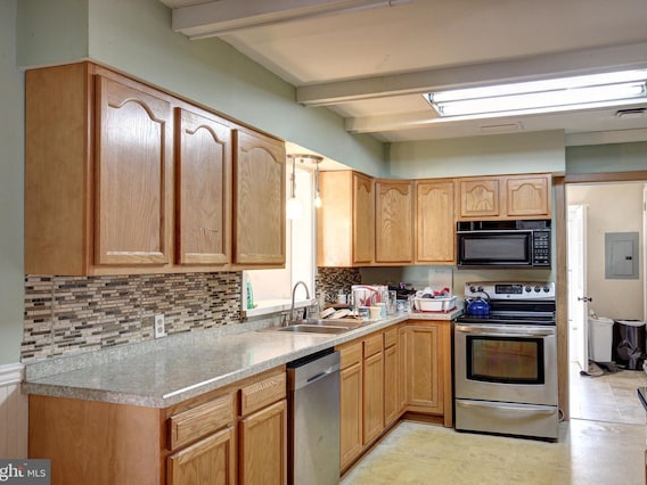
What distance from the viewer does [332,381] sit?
3.07m

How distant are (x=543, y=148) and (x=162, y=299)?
3346mm

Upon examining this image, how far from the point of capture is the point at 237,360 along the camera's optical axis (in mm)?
2470

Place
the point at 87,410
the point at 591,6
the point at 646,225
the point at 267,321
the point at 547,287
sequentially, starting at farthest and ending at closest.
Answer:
the point at 646,225, the point at 547,287, the point at 267,321, the point at 591,6, the point at 87,410

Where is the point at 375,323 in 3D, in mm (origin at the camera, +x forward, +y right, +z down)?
(3833, 362, 568)

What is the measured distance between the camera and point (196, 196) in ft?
8.23

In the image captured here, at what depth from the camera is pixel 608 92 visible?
340 cm

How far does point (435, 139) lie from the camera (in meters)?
4.87

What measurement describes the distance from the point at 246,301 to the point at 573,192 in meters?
5.36

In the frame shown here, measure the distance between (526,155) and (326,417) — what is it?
285 cm

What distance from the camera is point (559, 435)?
4.22 metres

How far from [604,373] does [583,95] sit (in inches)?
162

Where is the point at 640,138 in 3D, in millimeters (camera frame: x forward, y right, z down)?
(4554, 2656, -873)

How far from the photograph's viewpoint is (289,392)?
2.68 meters

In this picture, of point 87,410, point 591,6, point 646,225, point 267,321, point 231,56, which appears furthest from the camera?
point 646,225

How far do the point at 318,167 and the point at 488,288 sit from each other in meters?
1.92

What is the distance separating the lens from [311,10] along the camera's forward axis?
7.40ft

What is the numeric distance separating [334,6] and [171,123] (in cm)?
84

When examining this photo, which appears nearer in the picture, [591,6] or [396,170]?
[591,6]

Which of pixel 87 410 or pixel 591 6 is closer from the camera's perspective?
pixel 87 410

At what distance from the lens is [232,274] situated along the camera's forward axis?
10.8ft

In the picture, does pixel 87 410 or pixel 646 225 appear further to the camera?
pixel 646 225

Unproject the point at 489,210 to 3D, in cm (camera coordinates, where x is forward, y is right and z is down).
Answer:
(465, 141, -28)
